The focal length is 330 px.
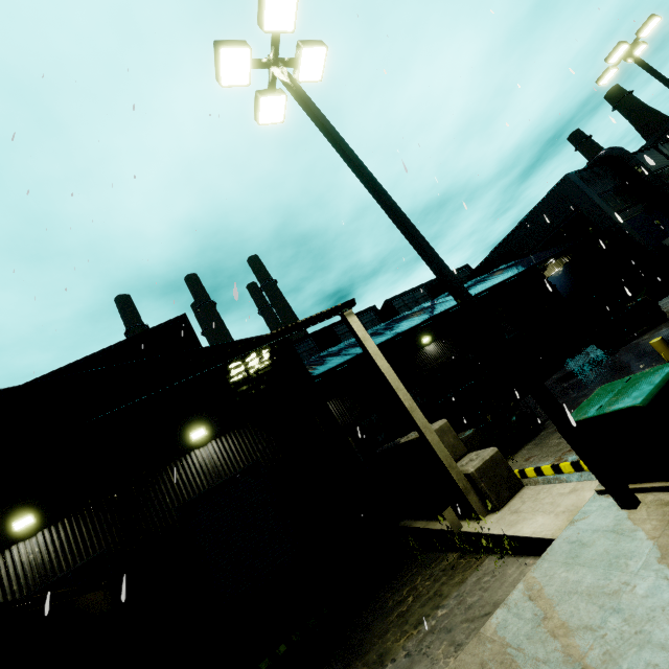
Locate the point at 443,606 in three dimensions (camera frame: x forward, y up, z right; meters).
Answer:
(5.86, -4.77, 1.91)

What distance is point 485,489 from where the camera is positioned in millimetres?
7016

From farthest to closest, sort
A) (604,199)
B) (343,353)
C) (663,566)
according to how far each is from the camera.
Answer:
(604,199) → (343,353) → (663,566)

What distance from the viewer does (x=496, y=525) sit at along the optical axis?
646 cm

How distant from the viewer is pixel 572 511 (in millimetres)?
5383

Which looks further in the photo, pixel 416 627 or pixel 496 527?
pixel 496 527

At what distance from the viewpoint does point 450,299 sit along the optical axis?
21.0m

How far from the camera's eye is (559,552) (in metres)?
4.27

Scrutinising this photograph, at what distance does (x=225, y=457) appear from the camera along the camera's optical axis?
38.6 ft

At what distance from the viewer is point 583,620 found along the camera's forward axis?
10.5ft

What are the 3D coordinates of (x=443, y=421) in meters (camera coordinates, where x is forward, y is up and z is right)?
(8.62, -2.25, 2.81)

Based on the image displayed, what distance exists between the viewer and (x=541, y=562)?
169 inches

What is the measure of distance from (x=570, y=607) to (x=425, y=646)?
285 centimetres

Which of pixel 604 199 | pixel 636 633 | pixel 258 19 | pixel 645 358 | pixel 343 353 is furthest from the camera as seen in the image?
pixel 604 199

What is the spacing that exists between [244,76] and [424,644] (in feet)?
35.2

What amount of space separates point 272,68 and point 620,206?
95.0 feet

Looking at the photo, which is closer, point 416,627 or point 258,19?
point 416,627

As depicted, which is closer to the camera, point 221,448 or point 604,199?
point 221,448

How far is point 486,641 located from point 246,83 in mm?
9809

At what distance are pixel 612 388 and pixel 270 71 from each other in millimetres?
8773

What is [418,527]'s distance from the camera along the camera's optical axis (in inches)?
347

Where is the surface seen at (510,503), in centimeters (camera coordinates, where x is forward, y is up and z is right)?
(695, -351, 366)

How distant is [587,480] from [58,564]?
13.4 metres
